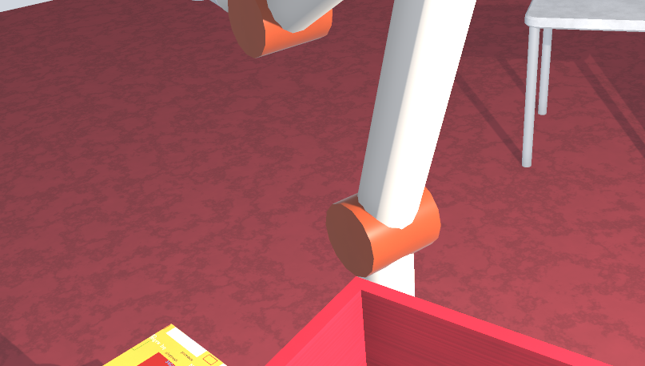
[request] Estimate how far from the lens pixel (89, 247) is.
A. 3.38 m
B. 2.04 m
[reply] B.
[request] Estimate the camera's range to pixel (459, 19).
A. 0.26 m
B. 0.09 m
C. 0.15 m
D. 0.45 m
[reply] D.
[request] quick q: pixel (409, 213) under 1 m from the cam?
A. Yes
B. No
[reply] A.
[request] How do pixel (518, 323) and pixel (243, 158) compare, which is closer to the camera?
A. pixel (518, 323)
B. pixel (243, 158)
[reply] A.
